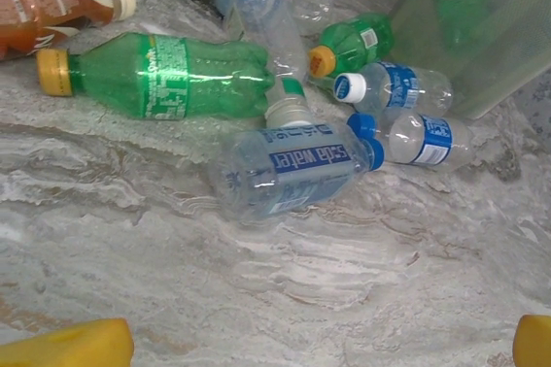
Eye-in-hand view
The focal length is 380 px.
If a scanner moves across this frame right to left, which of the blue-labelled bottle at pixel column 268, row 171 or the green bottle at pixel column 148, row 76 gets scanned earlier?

the blue-labelled bottle

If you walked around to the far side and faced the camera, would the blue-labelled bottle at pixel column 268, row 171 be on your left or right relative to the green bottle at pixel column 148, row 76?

left

